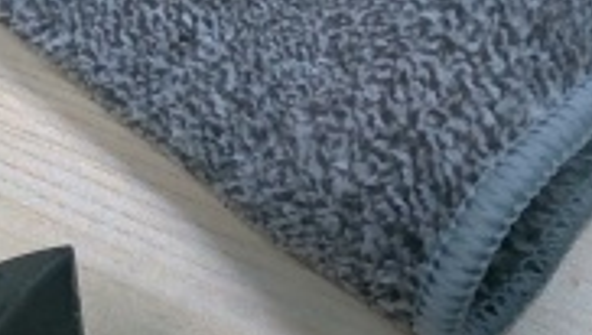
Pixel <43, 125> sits 126 millimeters from the camera.
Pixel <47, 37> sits 119 millimeters from the camera.
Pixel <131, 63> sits 113 millimeters from the camera.
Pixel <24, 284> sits 73 millimeters from the camera.
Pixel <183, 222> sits 113 millimeters from the camera.
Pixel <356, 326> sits 102 millimeters from the camera.
